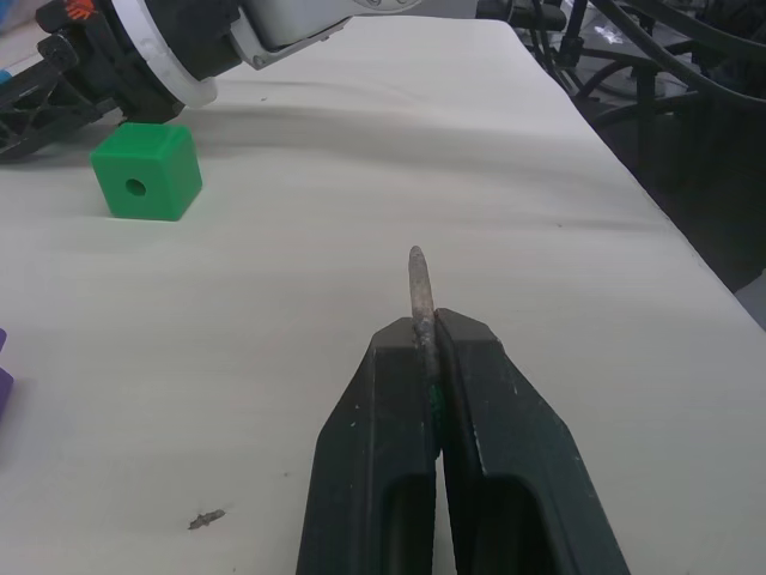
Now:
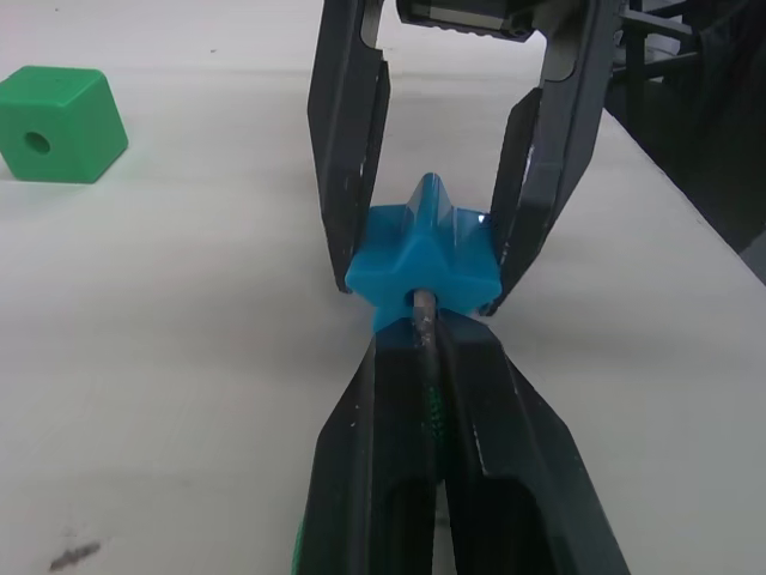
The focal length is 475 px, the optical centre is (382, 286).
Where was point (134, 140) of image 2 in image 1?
[206, 184]
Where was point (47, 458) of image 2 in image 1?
[174, 446]
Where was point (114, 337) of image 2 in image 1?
[213, 352]
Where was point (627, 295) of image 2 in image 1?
[634, 326]
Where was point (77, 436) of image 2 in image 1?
[195, 430]
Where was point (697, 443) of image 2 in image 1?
[690, 449]
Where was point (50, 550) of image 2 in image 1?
[188, 514]
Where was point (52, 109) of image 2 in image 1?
[152, 161]
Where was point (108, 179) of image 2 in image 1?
[189, 215]
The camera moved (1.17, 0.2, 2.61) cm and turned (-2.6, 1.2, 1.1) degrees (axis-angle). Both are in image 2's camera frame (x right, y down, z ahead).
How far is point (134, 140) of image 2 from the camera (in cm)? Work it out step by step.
Same point in image 1: (206, 184)
Lens distortion: small
Without the rotation = (206, 184) rotated by (2.6, -1.2, -1.1) degrees = (190, 164)
Parallax in x = 190 - 134 = 56 px
Pixels from centre = 190 - 382 = -192 px
Depth = (focal length * move right - pixels from centre * move ahead) / parallax = (475 * 1.17 - (-192) * 2.61) / 56 = (555.75 - (-501.12)) / 56 = 1056.87 / 56 = 18.9 cm
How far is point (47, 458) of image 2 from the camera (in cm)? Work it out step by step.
Same point in image 1: (174, 446)
Lens distortion: small
Without the rotation = (174, 446) rotated by (2.6, -1.2, -1.1) degrees = (168, 428)
Parallax in x = 168 - 47 = 121 px
Pixels from centre = 168 - 382 = -214 px
Depth = (focal length * move right - pixels from centre * move ahead) / parallax = (475 * 1.17 - (-214) * 2.61) / 121 = (555.75 - (-558.54)) / 121 = 1114.29 / 121 = 9.2 cm
